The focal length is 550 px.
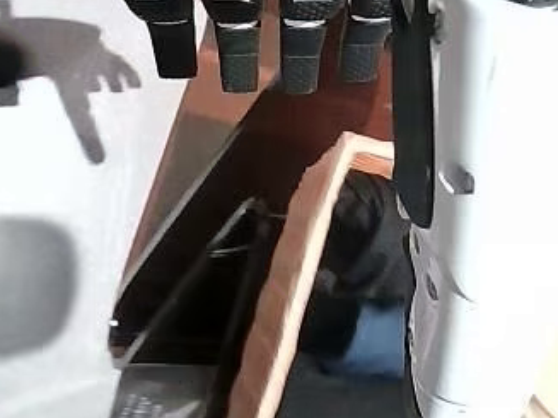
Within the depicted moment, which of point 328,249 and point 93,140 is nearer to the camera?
point 328,249

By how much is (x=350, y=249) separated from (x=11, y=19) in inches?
17.17

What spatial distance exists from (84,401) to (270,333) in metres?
0.421

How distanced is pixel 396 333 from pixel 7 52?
47.0 centimetres

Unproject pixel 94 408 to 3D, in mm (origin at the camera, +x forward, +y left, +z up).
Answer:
(690, 220, -233)

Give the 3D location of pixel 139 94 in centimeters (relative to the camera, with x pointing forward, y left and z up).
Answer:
(62.6, 16.6, 13.5)

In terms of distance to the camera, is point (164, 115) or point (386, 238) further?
point (164, 115)

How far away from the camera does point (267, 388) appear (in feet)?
1.136

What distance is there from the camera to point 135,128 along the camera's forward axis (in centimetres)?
63.4

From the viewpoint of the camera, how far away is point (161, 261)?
2.064 ft

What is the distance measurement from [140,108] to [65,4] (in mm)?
141

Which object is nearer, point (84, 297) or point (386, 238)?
point (386, 238)

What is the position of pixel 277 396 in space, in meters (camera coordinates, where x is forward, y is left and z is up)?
(0.348, 0.002, -0.110)

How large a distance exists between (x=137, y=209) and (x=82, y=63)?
0.598 feet

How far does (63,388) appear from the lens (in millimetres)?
666

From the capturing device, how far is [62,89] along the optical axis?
0.583 metres

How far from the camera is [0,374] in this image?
0.628m

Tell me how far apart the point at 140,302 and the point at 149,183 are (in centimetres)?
14.0

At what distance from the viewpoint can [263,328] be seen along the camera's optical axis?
1.227ft

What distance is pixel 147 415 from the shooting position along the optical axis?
72.6 cm

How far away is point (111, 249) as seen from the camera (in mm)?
656
